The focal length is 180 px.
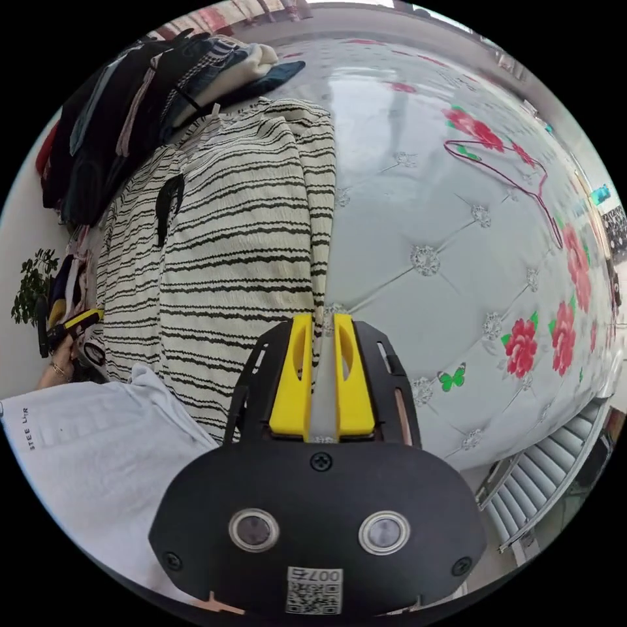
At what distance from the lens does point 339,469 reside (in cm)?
4.1

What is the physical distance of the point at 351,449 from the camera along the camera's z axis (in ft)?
0.15

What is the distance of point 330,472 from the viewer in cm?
4.0

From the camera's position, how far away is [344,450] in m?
0.05

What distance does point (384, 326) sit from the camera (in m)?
0.14

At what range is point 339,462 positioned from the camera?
0.04 metres

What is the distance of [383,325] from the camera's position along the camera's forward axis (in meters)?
0.14

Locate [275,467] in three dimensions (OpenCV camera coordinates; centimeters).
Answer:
(-1.0, 4.3, 4.1)

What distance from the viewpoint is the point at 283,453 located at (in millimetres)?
45

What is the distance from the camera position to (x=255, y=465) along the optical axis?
42 millimetres
